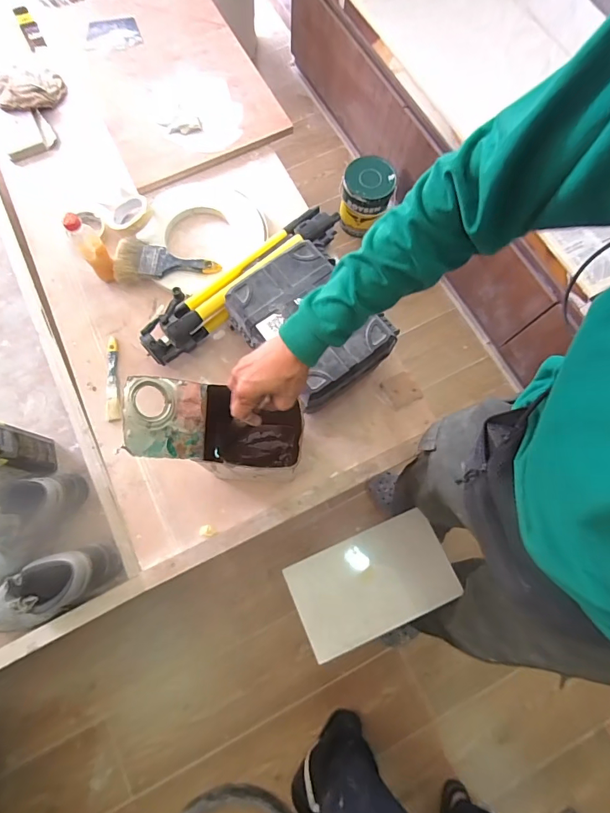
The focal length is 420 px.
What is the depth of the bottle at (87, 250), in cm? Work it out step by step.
Opposite edges: (70, 212), (113, 282)
Real size across the view ≈ 16.4 cm
Size in the image = √((113 − 70)² + (282 − 212)²) = 82 px
Distance = focal length × real size / size in the image = 420 × 16.4 / 82 = 84.0 cm
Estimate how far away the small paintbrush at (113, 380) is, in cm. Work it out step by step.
Opposite edges: (112, 336), (114, 422)
Real size across the view ≈ 17.3 cm
Size in the image = √((114 − 112)² + (422 − 336)²) = 86 px
Distance = focal length × real size / size in the image = 420 × 17.3 / 86 = 84.5 cm
